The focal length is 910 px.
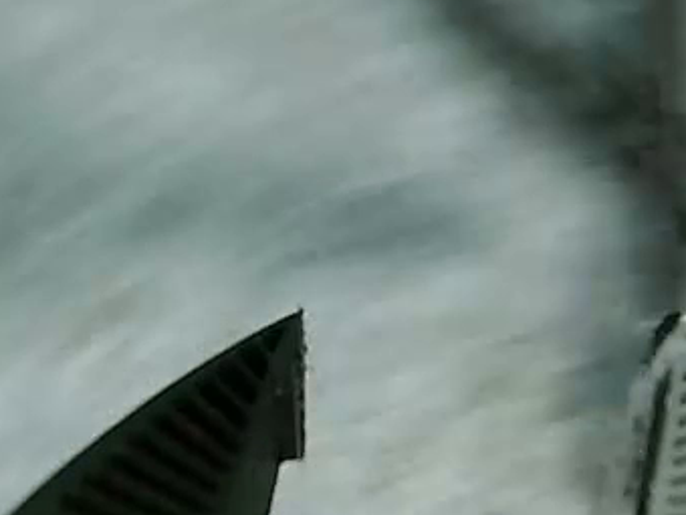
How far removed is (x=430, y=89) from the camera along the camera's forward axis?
0.430 ft

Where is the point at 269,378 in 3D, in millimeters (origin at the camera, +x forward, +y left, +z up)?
(117, 9, -15)

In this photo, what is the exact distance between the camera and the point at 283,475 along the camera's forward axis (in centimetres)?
17.3

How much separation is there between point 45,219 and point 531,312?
0.263 feet

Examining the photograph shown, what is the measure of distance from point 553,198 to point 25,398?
0.318 ft

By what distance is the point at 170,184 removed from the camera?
0.139 metres

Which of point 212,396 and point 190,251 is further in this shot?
point 190,251

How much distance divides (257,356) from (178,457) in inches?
0.94

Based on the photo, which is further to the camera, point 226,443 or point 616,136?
point 616,136

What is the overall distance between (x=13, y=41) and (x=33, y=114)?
0.011m

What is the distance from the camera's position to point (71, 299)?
0.151 metres

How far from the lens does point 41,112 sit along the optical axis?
13.2cm

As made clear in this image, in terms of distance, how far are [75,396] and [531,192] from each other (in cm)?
8.6

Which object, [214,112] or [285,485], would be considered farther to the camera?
[285,485]

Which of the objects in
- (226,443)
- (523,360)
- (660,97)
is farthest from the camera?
(523,360)

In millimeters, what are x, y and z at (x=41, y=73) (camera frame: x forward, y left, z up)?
(129, 43, 26)

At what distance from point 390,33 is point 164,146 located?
1.48 inches

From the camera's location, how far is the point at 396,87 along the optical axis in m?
0.131

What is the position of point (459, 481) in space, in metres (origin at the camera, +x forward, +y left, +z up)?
(0.174, -0.022, -0.042)

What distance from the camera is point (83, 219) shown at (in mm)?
142

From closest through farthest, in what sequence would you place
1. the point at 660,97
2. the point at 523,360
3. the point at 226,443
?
the point at 226,443, the point at 660,97, the point at 523,360

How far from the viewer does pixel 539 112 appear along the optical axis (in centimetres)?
13.3

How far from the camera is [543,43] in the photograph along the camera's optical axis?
0.127 metres
